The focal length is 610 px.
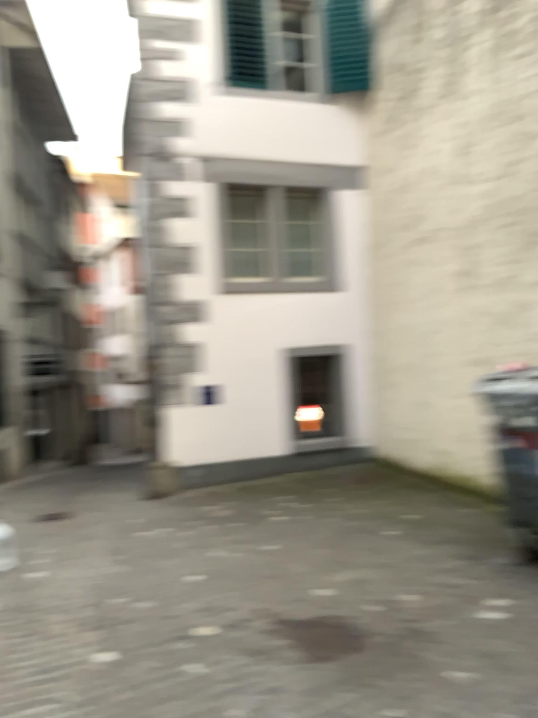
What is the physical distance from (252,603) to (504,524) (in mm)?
2035

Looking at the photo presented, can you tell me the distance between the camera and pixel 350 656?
306 cm

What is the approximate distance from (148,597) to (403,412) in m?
2.83

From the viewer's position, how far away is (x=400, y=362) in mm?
2211

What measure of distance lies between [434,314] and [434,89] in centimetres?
75

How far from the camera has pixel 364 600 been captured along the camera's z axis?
3734 mm

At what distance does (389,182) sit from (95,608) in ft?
11.0

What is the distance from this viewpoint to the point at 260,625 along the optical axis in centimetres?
354

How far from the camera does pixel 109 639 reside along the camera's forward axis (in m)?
3.60

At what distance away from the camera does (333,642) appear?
127 inches

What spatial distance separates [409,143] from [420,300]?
65cm

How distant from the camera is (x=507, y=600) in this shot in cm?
349

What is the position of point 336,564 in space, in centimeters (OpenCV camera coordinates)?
(49, 152, 445)

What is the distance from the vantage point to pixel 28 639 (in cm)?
378

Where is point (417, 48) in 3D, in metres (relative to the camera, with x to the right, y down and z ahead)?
(0.57, -1.19, 2.34)

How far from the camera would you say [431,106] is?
1.94 metres

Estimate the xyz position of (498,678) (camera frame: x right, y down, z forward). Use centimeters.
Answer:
(102, 143, 270)
